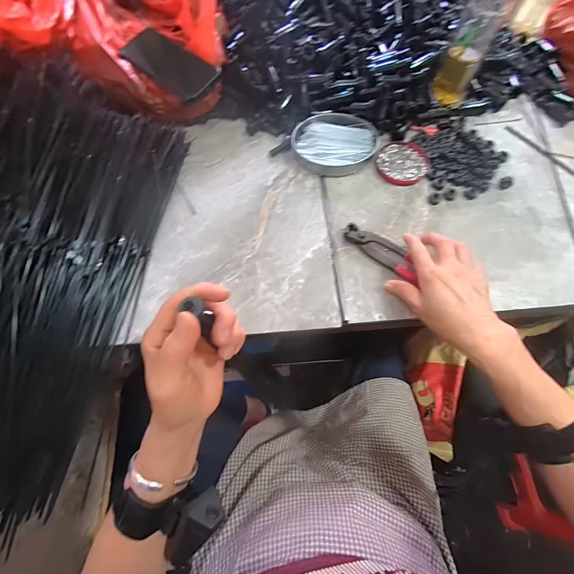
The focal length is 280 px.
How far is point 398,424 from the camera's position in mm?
533

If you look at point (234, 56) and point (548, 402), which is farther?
point (234, 56)

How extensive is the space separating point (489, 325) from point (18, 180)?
22.97 inches

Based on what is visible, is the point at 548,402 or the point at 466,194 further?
the point at 466,194

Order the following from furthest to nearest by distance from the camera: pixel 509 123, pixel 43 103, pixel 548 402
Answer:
pixel 509 123, pixel 43 103, pixel 548 402

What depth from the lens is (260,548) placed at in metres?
0.354

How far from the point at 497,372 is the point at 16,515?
523mm

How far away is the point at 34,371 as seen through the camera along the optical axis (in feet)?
1.074

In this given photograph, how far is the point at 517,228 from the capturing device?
0.428 meters

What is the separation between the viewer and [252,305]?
0.380 meters

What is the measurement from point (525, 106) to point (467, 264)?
401 mm

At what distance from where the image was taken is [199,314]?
0.206 m

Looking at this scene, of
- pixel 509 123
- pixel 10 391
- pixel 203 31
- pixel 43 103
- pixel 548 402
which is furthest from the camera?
pixel 509 123

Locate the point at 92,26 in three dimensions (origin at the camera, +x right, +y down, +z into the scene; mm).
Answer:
(-313, -421, 458)

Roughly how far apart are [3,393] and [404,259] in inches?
19.98

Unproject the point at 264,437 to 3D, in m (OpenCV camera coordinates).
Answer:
(-0.044, 0.292, 0.552)

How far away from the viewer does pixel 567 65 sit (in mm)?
505

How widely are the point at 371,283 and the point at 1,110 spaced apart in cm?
53.9

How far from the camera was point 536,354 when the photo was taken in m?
0.744

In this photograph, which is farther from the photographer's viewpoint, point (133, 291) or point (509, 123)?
point (509, 123)

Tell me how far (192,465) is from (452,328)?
0.305 meters

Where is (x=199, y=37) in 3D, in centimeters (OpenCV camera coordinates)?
(-14.1, -40.1, 45.6)

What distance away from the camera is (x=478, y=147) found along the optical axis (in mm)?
463
